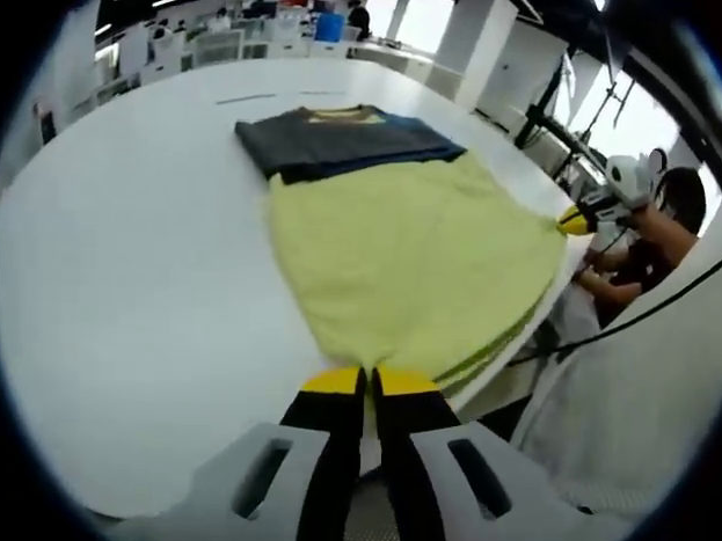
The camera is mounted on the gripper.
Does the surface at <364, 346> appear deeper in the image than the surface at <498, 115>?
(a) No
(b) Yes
a
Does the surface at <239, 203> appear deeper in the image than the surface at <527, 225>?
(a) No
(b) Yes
a
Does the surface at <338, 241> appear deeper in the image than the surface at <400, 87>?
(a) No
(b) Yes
a
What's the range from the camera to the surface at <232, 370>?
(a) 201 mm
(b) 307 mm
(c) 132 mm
c
